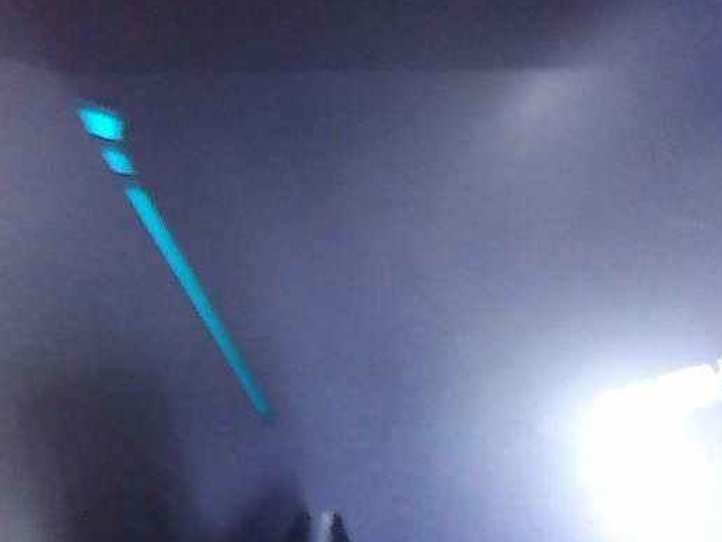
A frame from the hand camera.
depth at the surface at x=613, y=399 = 17 centimeters
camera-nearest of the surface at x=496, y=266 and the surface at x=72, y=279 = The surface at x=72, y=279
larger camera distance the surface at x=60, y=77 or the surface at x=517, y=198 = The surface at x=517, y=198
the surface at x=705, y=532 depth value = 16 centimeters
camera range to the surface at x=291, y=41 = 17 centimeters
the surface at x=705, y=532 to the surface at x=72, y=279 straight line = 16 centimeters
